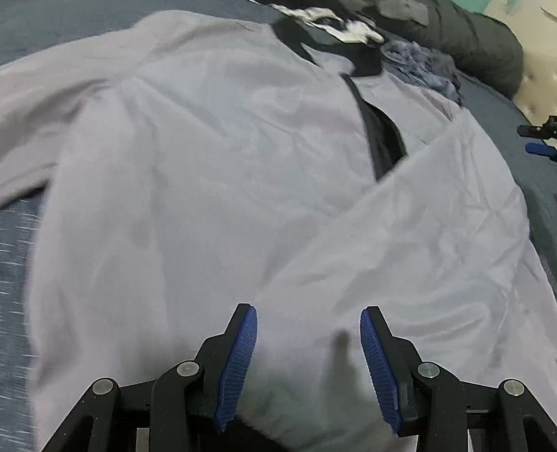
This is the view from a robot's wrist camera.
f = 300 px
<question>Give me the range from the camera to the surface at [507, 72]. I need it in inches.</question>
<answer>28 in</answer>
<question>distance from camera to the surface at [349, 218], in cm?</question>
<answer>20 cm</answer>
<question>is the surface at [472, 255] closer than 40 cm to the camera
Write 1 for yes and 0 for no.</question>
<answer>1</answer>
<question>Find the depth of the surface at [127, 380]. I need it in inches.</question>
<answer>4 in</answer>
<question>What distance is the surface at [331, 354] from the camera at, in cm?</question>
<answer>14 cm</answer>
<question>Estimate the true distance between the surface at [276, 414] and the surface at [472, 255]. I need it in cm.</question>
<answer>22 cm</answer>
